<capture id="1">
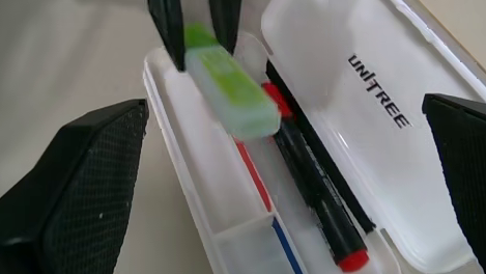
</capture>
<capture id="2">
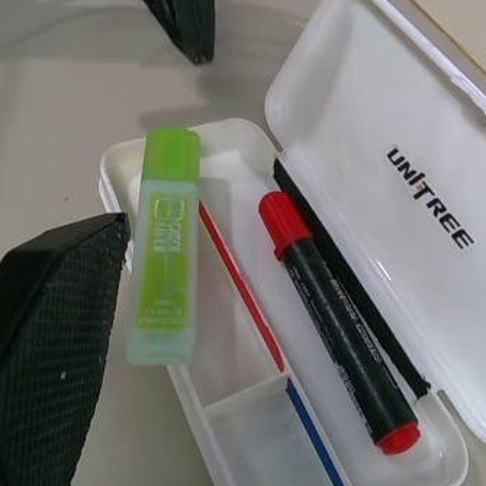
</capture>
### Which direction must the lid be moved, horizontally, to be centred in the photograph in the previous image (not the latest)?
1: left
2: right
1

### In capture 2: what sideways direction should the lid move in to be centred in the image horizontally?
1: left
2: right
1

